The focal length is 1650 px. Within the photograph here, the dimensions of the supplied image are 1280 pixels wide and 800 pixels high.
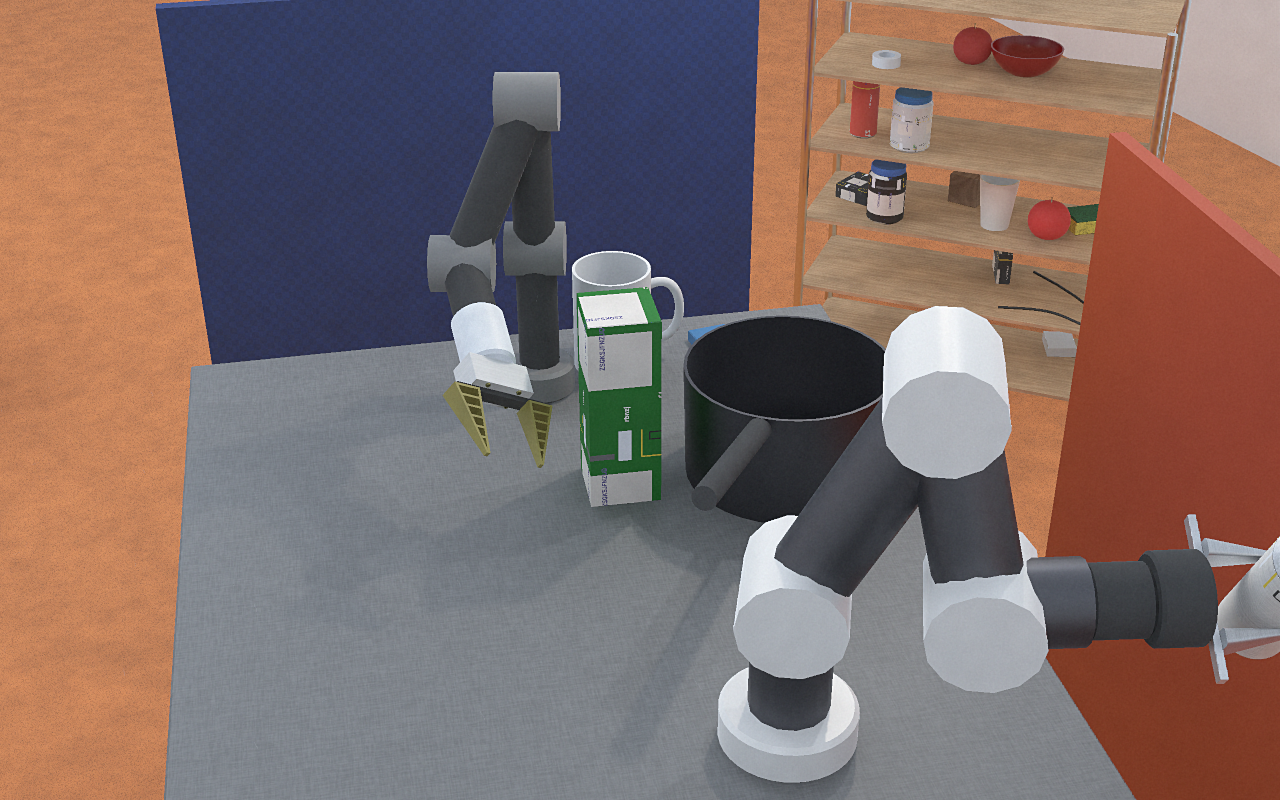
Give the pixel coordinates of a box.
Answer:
[620,395]

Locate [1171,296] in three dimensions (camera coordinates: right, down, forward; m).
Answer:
(0.575, -0.112, 1.780)

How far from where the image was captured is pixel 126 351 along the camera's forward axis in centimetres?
345.1

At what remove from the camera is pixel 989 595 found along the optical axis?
1.095m

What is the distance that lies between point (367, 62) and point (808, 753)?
113.2 cm

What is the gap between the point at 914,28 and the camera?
205.73 inches

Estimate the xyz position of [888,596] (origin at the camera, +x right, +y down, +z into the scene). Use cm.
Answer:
(21.7, 17.1, 143.6)

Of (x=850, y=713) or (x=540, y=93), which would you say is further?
(x=540, y=93)

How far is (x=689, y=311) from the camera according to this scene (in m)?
2.278

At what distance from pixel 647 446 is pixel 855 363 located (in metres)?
0.240

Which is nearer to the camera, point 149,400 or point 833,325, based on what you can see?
point 833,325

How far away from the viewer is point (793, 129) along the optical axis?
177.09 inches

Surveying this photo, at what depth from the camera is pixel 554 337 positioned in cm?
169.8

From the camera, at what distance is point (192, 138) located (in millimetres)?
2014

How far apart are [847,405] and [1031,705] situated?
1.399 feet

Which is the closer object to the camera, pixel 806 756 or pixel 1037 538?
pixel 806 756

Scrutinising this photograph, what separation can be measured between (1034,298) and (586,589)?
2.068 m

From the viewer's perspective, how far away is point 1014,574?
44.12 inches
